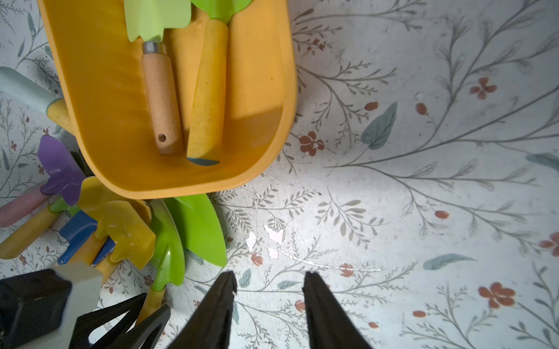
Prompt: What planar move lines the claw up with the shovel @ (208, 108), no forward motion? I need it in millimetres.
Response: 48 millimeters left and 61 millimeters up, roughly.

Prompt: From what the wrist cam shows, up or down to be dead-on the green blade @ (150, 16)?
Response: In the picture, up.

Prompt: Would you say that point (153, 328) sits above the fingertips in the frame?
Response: No.

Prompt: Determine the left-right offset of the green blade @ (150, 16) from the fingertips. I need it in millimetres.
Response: From here, 103 millimeters left.

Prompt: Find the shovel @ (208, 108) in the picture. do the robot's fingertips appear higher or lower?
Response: The robot's fingertips are lower in the picture.

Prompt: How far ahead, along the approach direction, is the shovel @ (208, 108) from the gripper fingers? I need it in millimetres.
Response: About 88 millimeters.

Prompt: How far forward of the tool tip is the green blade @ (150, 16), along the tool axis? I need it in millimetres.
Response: 139 millimeters along the approach axis.

